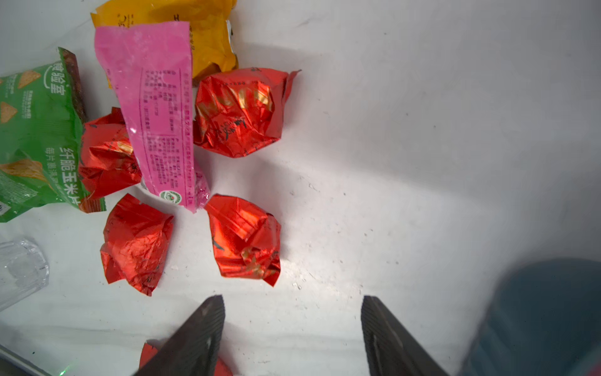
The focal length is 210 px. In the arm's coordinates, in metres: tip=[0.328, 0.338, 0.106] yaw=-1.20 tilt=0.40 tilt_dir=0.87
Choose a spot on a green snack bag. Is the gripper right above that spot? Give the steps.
Green snack bag: at (44, 140)
Spot straight below the gripper: (315, 241)
Offset right in the picture ≈ -0.225 m
Offset up in the picture ≈ 0.077 m
Picture right, in the arm's axes = (cos(yaw), sin(yaw)) = (cos(-1.20), sin(-1.20)) = (0.362, -0.932)
Picture up, in the arm's axes = (-sin(yaw), cos(yaw)) = (0.932, 0.362)
Move = offset right × picture right + offset up × picture up = -0.225 × (0.362, -0.932) + 0.077 × (0.932, 0.362) = (-0.010, 0.238) m
Target = tip + move = (0.328, 0.338) + (-0.010, 0.238) = (0.318, 0.576) m
Length of the move = √((-0.010)² + 0.238²) = 0.238 m
Lined up (within 0.02 m)? 0.238 ≥ 0.02, so no
